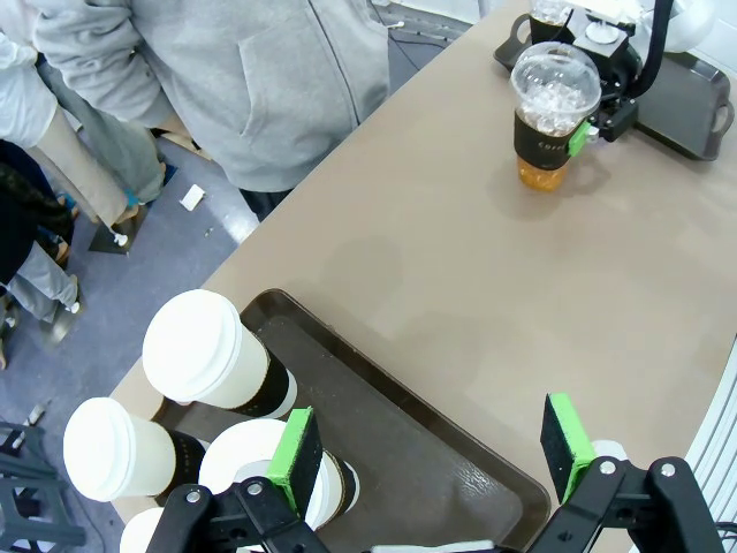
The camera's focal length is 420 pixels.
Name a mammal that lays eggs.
The platypus is a mammal that lays eggs.
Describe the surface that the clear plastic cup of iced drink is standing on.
It is standing on a smooth, plain tan tabletop.
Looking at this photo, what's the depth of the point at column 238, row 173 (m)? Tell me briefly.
0.663 m, roughly.
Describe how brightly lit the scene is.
Brightly and evenly lit
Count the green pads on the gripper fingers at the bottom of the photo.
Two green pads
